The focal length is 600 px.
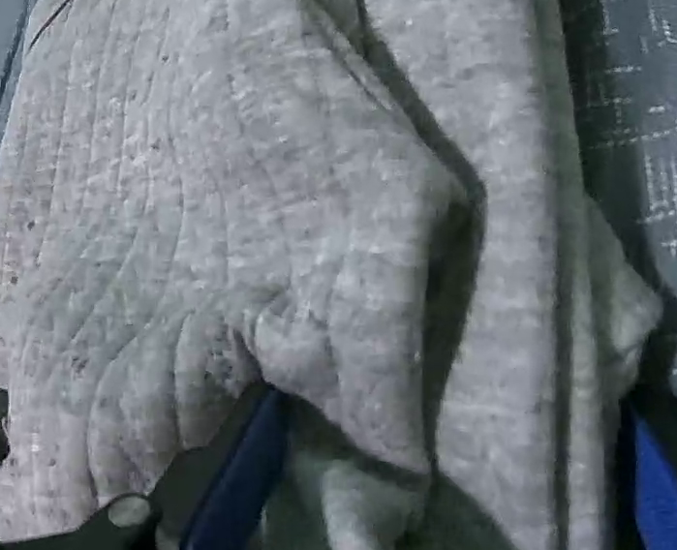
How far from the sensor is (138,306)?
0.136 meters

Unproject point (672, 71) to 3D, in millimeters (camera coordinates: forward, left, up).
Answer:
(104, -68, 42)

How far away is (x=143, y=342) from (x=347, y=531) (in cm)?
6.2

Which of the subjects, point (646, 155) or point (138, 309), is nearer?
point (646, 155)

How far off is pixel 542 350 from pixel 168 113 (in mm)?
117

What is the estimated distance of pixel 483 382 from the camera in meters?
0.093

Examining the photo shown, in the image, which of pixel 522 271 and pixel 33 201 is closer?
pixel 522 271

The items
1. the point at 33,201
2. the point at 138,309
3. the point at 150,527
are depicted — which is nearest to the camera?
the point at 150,527

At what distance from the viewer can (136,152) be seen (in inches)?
6.56

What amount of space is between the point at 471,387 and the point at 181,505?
4.9 cm

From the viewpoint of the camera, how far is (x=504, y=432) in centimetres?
9.0

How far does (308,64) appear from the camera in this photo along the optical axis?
11.8 centimetres

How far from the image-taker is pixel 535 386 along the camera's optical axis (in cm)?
8.8

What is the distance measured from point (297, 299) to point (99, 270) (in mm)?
71

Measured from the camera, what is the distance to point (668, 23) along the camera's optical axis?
106mm

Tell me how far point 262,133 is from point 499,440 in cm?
7.7

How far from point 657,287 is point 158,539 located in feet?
0.314

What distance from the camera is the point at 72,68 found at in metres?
0.197

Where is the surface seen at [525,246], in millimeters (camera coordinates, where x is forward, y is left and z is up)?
(95, -31, 5)

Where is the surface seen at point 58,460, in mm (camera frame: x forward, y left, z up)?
(124, 66, -43)

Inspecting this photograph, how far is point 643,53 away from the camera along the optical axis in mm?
109

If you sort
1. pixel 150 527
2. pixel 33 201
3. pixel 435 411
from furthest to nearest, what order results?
1. pixel 33 201
2. pixel 435 411
3. pixel 150 527
